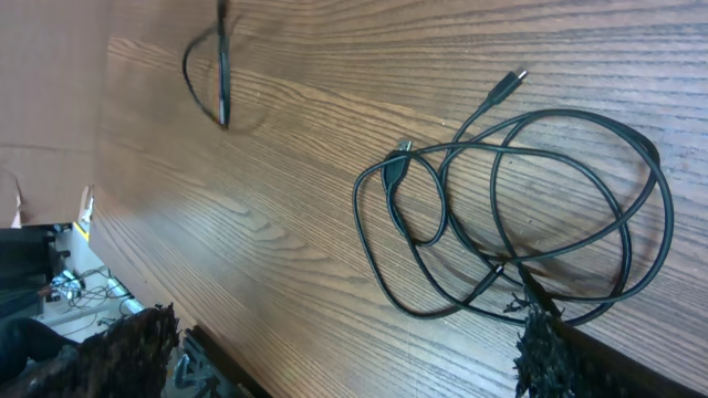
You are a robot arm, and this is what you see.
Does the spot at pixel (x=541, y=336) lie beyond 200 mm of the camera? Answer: no
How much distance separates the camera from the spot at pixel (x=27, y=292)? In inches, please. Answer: Estimated at 122.1 in.
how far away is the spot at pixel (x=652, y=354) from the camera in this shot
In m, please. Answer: About 0.226 m.
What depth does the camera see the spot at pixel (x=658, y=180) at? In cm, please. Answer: That's 19.9 cm.
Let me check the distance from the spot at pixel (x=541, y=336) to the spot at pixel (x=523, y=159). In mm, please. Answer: About 203 mm apart.
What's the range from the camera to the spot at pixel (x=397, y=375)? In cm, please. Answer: 33.4 cm, roughly.
